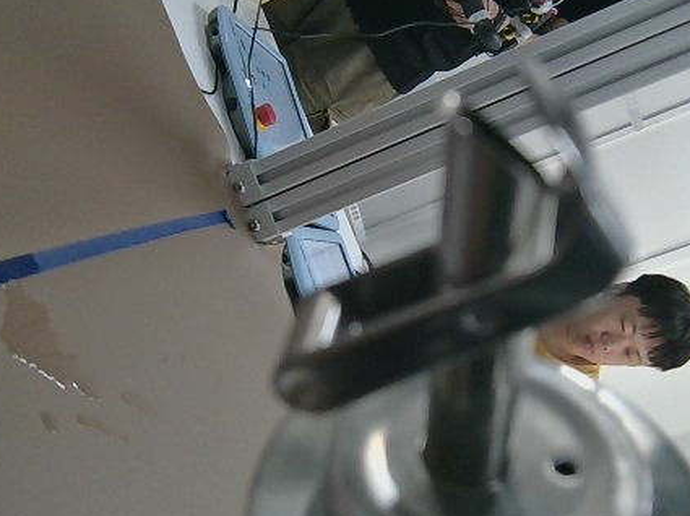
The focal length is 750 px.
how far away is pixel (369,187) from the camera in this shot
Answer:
Around 584 millimeters
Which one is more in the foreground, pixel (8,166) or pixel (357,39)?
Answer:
Pixel (8,166)
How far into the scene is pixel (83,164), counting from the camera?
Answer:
Around 438 millimeters
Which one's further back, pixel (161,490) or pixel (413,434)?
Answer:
Pixel (161,490)
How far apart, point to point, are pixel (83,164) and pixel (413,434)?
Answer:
Around 341 millimeters
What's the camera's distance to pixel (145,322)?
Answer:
Around 435 millimeters
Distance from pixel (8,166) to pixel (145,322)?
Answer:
Around 113 millimeters
